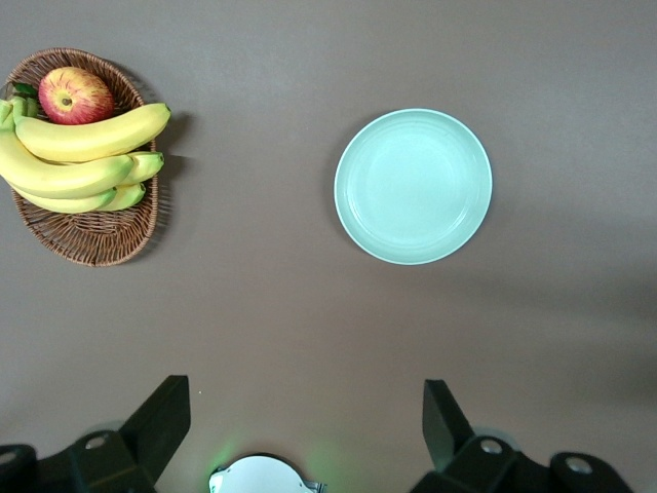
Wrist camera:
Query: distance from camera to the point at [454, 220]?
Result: The camera sees the point at [454, 220] at a depth of 0.532 meters.
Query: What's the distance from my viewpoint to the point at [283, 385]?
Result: Looking through the camera, the point at [283, 385] is about 0.631 meters away.
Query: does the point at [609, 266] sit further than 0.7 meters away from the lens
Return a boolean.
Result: False
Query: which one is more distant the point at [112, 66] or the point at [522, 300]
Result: In this photo, of the point at [112, 66] and the point at [522, 300], the more distant one is the point at [522, 300].
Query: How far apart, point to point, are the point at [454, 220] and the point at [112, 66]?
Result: Going straight from the point at [454, 220] to the point at [112, 66] covers 0.473 meters.
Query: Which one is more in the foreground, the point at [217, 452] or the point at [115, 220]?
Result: Of the point at [217, 452] and the point at [115, 220], the one in front from the camera's view is the point at [115, 220].
